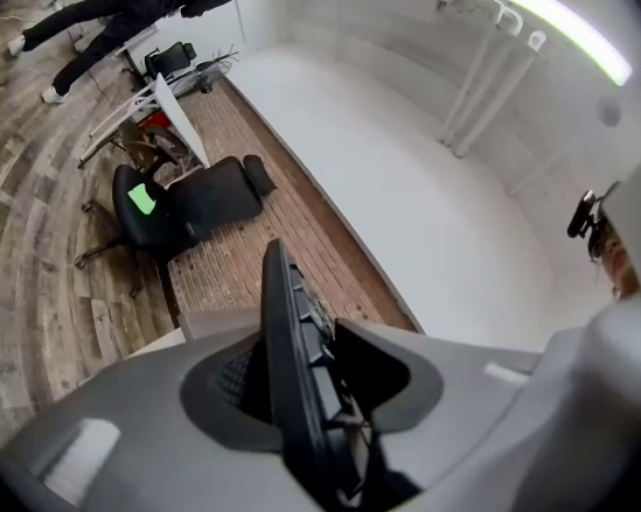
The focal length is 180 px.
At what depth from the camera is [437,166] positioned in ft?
3.980

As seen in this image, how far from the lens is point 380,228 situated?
1068 mm

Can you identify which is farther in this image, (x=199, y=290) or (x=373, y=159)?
(x=373, y=159)

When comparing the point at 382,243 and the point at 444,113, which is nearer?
the point at 382,243

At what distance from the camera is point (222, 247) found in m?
1.148

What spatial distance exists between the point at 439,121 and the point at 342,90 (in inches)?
44.30

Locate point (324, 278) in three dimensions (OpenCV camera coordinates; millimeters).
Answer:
(23, 143, 1127)

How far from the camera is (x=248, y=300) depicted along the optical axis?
3.515ft

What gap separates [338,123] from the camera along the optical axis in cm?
129.6

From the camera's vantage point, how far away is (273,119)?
1317mm

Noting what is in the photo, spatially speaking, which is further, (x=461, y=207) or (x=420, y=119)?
(x=420, y=119)

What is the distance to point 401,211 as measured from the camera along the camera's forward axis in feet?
3.597

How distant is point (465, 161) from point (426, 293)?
4.411ft

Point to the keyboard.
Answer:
(291, 373)

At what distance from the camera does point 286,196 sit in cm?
126.3

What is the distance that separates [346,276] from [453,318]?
28.98 inches

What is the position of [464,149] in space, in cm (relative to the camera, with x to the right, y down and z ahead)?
(134.4, -93.2, 119.0)

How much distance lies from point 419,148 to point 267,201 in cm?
137.2
